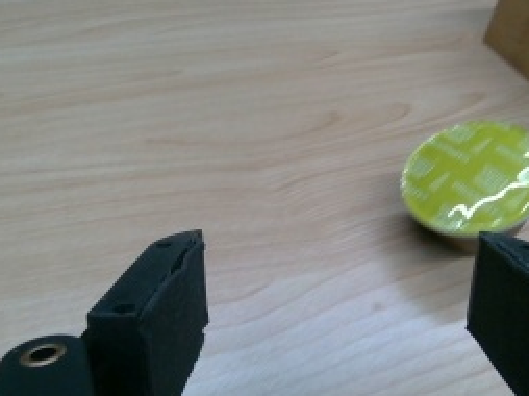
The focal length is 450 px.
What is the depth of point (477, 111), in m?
0.256
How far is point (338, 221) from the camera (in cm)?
19.7
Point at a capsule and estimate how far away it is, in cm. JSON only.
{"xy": [477, 180], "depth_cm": 16.9}
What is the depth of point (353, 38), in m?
0.298
